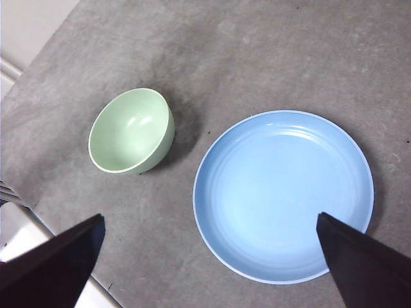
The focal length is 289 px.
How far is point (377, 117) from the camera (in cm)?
33.9
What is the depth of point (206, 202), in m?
0.36
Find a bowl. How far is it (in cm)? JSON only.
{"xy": [131, 130], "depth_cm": 46.8}
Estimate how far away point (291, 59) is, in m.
0.42
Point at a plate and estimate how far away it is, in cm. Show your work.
Location: (282, 195)
Opposite edges: (220, 260), (343, 130)
Size in pixels = √((343 - 220)² + (260 - 130)²) = 179 px
Real size ≈ 19.7 cm
Depth = focal length · real size / size in pixels = 289 · 19.7 / 179 = 31.8 cm
